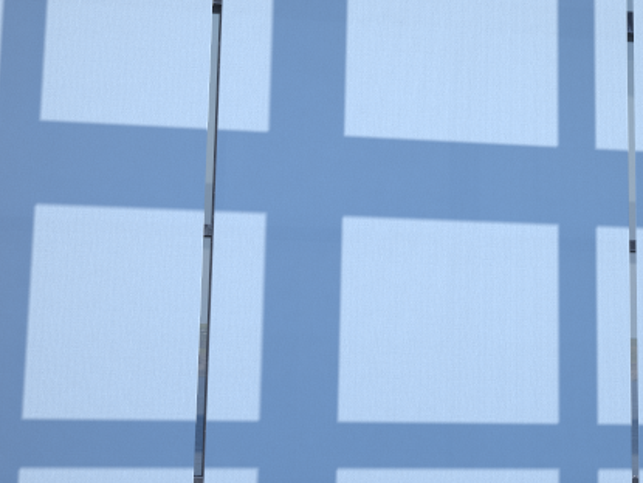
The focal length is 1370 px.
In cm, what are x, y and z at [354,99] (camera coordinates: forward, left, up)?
(426, -10, 44)

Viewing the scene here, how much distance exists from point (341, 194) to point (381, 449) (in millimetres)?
781

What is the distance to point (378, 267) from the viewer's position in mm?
4211

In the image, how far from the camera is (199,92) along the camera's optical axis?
419cm

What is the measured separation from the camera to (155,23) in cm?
420

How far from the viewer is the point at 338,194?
166 inches

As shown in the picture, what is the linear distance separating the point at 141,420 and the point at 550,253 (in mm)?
1346

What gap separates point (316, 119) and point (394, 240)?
0.44m

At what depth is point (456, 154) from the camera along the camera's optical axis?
14.0ft

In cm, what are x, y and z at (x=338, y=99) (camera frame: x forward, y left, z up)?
(425, -5, 44)

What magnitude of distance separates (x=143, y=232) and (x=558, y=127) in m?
1.34

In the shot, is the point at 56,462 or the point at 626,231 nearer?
the point at 56,462

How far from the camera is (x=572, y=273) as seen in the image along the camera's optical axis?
4.29 m

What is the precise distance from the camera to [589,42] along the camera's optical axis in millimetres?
4380

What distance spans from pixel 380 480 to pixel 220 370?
0.58 meters

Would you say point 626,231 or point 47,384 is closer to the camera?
point 47,384

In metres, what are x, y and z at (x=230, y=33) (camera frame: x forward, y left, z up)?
(4.23, 0.28, 0.64)

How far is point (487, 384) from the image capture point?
13.8 ft

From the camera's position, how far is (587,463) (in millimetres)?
4229

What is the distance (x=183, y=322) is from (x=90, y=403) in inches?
13.7
